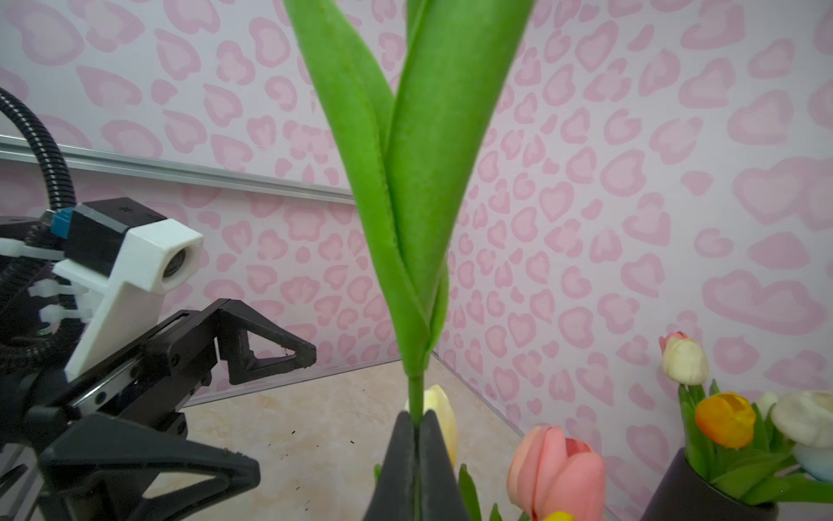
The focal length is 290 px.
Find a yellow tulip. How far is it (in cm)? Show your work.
Location: (724, 415)
Opposite edges: (721, 445), (728, 392)
Apparent size = sqrt((728 - 721)^2 + (445 - 392)^2) = 53 px
Actual size: about 4.2 cm
Distance = focal length * actual size / apparent size = 290 * 4.2 / 53 = 23.0 cm
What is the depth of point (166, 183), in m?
0.51
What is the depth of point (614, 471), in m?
0.49
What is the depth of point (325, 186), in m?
0.62
